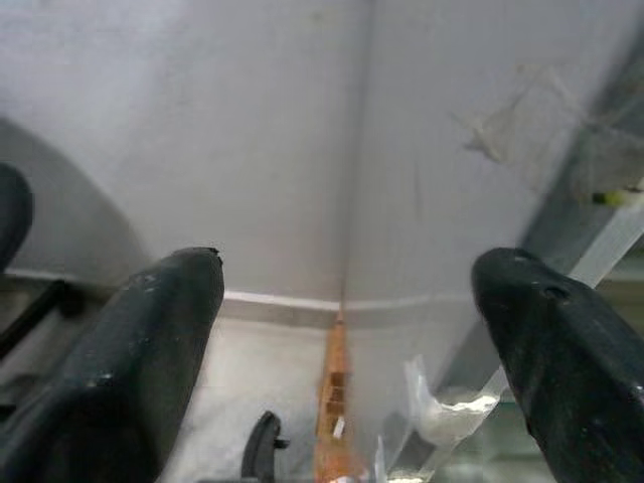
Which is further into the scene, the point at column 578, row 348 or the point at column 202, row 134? The point at column 202, row 134.
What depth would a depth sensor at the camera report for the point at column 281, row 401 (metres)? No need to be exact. 0.85 m.
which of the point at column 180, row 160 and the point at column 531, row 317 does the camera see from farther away The point at column 180, row 160.
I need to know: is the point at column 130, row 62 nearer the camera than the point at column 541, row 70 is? No.
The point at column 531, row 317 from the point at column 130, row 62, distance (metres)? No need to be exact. 0.63 m.
